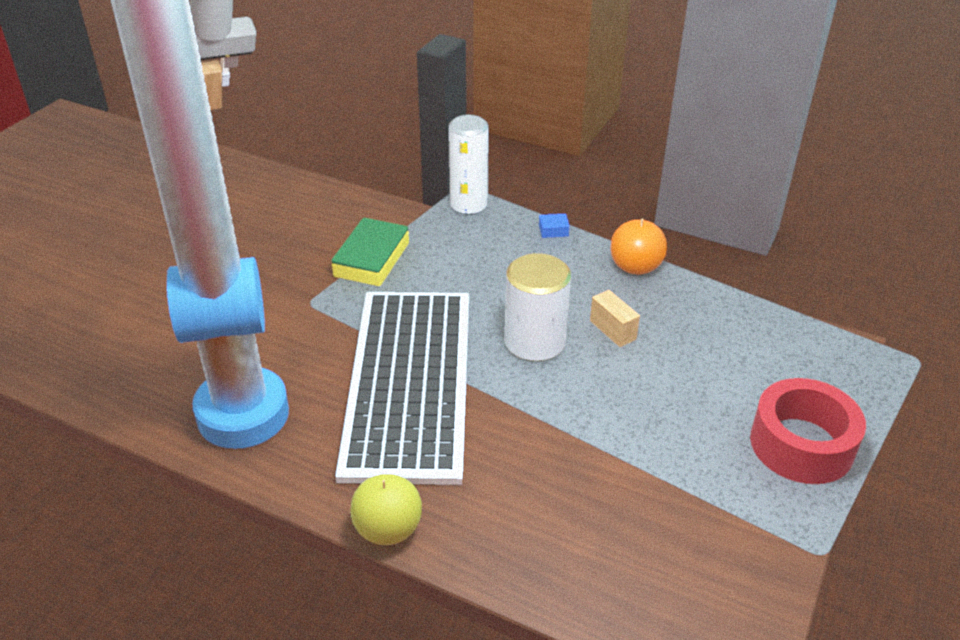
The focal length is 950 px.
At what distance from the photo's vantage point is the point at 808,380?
1.04 meters

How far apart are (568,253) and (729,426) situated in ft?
1.16

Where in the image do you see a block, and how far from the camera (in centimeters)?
(213,83), 113.6 centimeters

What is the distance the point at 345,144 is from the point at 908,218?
1685 mm

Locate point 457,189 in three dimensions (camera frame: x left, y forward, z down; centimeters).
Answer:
(3.2, 133.5, -18.3)

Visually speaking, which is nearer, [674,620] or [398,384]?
[674,620]

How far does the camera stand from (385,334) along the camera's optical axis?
1.14 meters

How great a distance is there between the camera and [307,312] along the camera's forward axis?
119.6 cm

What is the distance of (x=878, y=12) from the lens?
3.79 m

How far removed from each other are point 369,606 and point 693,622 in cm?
98.9

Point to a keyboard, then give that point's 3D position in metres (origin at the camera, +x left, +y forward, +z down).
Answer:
[408, 390], at (0.081, 1.071, 0.079)

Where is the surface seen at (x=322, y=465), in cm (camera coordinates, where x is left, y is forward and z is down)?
(16.7, 100.6, 15.4)

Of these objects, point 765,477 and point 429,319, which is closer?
point 765,477

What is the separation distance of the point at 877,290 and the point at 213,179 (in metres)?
2.04

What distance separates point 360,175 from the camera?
2.85 metres

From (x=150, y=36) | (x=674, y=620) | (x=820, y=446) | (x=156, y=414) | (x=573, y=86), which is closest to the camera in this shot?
(x=150, y=36)

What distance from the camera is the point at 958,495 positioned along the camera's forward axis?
6.363ft

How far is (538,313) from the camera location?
107.6cm

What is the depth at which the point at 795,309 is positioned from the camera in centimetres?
238.6
